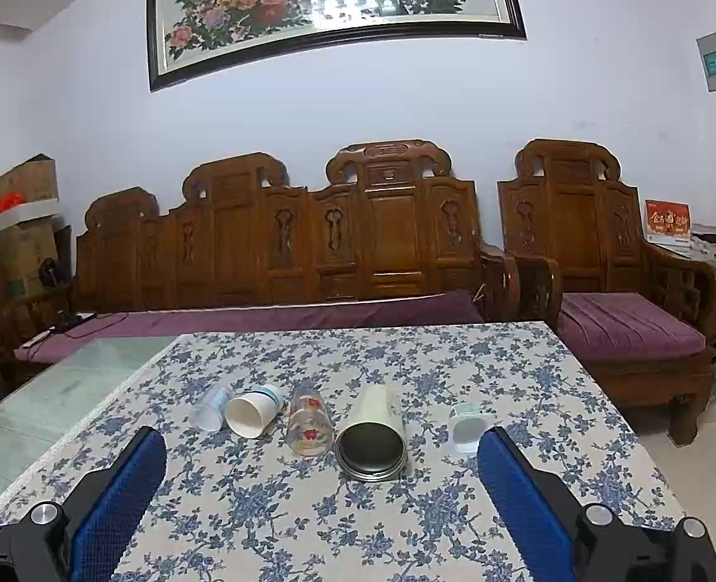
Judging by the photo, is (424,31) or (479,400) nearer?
(479,400)

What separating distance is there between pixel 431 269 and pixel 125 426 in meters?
1.277

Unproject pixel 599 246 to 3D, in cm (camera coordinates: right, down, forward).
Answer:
(105.7, -21.4, 146.7)

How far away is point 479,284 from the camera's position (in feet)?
5.106

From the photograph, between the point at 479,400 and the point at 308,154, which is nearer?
the point at 479,400

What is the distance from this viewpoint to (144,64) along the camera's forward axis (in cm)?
160.7

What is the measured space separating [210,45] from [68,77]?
1071 millimetres

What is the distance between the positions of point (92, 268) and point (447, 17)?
87.72 inches

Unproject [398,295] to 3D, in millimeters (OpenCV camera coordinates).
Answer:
(166, 16, 1604)

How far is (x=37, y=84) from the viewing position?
1.670 m

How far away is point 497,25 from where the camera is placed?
1.382 metres

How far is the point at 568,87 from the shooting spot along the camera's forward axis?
1.416m

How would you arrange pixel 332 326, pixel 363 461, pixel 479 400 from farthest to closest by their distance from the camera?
pixel 332 326, pixel 479 400, pixel 363 461

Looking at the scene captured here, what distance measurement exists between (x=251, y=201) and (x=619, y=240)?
1.665 m

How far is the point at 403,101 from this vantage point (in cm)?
154.4

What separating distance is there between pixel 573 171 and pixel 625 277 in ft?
1.665

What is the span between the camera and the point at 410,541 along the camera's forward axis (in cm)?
35.7

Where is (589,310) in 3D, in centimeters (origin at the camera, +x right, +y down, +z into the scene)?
(82.9, 5.1, 121.6)

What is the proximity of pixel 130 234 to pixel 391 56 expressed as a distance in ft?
5.093

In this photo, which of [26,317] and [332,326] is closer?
[332,326]

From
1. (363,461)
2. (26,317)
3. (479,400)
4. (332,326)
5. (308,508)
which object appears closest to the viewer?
(308,508)

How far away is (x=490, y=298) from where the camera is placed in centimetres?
125.2

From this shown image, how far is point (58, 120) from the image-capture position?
173.0 cm
